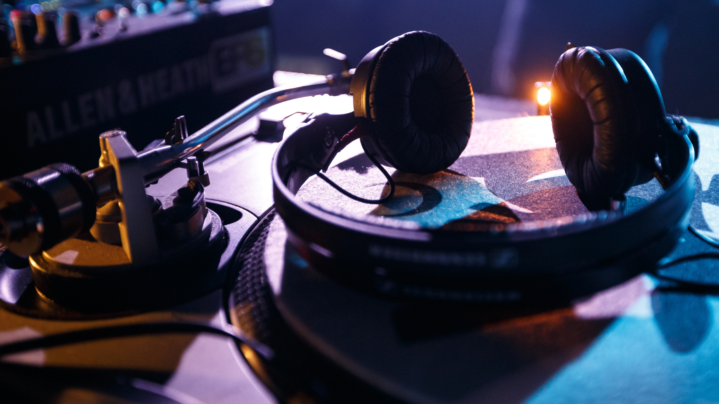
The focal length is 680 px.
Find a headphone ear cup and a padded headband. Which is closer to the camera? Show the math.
Headphone ear cup: pixel (605, 121), depth ≈ 28.5 cm
Padded headband: pixel (509, 244), depth ≈ 22.6 cm
Depths: 22.6 < 28.5
Closer: padded headband
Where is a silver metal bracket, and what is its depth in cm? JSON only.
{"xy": [130, 199], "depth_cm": 27.1}
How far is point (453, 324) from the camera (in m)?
0.250
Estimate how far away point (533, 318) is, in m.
0.254
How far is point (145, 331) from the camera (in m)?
0.262
